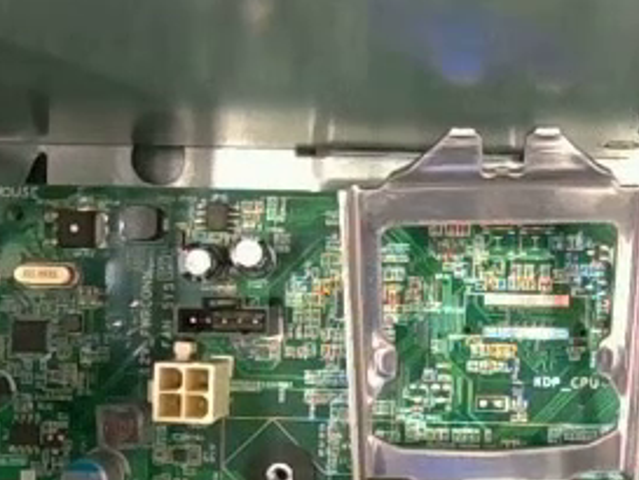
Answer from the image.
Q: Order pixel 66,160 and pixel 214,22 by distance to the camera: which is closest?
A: Pixel 214,22
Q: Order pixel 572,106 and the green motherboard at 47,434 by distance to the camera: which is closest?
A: Pixel 572,106
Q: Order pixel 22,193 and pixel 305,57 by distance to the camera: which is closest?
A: Pixel 305,57
